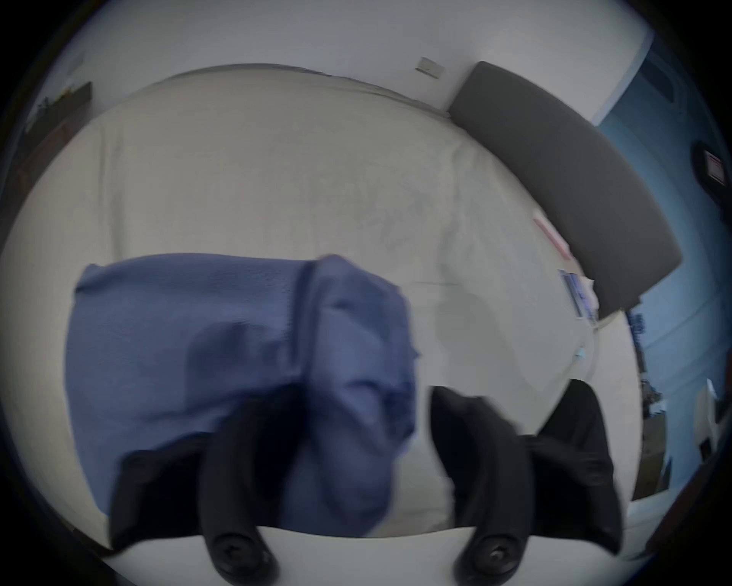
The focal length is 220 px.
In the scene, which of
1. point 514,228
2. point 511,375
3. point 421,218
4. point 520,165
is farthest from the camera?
point 520,165

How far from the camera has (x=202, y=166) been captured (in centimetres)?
18.3

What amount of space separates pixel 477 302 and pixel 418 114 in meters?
0.866

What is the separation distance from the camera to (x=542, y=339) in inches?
10.39

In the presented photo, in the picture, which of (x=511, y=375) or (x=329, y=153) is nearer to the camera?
(x=511, y=375)

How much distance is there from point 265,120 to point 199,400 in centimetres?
42.5

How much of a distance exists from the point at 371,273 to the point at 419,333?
6.7cm

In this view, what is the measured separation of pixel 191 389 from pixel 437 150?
2.078ft

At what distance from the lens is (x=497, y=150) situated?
2.735 feet

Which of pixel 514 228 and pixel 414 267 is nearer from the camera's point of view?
pixel 414 267

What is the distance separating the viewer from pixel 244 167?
0.669 ft

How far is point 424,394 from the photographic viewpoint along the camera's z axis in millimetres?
160

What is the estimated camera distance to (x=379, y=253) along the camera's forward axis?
8.17 inches

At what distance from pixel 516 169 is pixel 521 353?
1.015 m

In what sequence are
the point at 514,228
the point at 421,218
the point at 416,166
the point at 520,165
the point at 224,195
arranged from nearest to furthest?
the point at 224,195 → the point at 421,218 → the point at 416,166 → the point at 514,228 → the point at 520,165

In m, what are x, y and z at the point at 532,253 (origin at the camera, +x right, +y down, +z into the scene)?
(0.377, -0.093, 0.394)

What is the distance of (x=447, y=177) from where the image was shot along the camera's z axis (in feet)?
1.236

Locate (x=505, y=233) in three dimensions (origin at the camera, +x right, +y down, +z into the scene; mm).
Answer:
(276, -121, 364)

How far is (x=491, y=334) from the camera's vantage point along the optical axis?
22.0 centimetres

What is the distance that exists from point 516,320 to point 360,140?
39.0cm

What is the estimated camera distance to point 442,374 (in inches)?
6.82

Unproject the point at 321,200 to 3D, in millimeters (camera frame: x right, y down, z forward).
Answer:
(-49, -101, 216)

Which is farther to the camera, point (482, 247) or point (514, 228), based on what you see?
point (514, 228)
